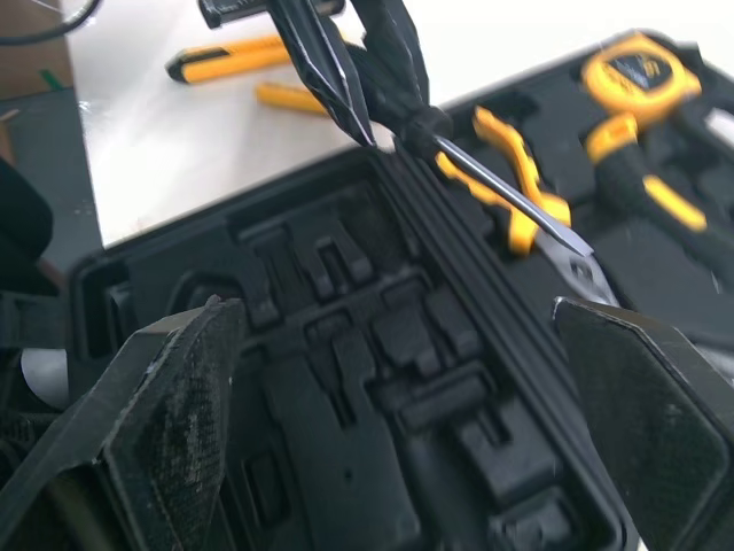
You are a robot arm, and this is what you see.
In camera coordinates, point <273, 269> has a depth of 9.3 inches.
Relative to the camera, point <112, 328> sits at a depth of 8.9 inches.
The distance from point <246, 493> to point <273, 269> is 4.2 inches.
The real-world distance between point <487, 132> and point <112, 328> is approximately 9.1 inches.
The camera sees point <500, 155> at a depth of 10.1 inches.
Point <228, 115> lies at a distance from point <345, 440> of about 10.2 inches.
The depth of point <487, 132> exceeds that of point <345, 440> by 3.1 inches.
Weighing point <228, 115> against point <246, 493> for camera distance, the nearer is point <246, 493>.
